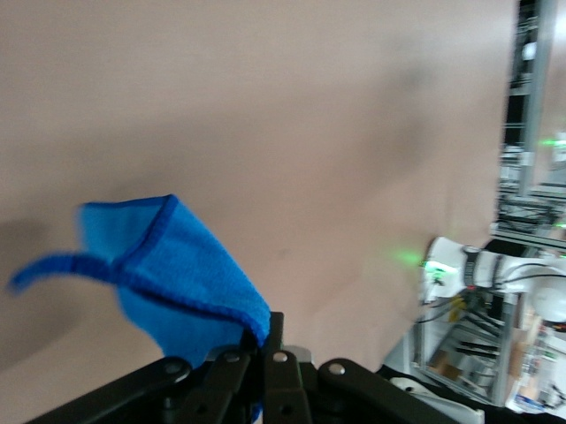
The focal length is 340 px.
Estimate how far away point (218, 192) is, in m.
0.522
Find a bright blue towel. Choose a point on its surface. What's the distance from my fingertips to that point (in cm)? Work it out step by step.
Where the fingertips would meet: at (264, 345), depth ≈ 16.4 cm
Bright blue towel: at (183, 289), depth ≈ 18.8 cm
Ahead = object depth - fingertip depth = 18.8 - 16.4 = 2.4 cm
Right of the fingertips ≈ -4.6 cm
Down from the fingertips ≈ -2.2 cm
Straight-line distance = √(ahead² + right² + down²) = √(2.4² + (-4.6)² + (-2.2)²) = 5.6 cm
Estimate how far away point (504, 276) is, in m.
0.999
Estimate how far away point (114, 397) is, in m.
0.098
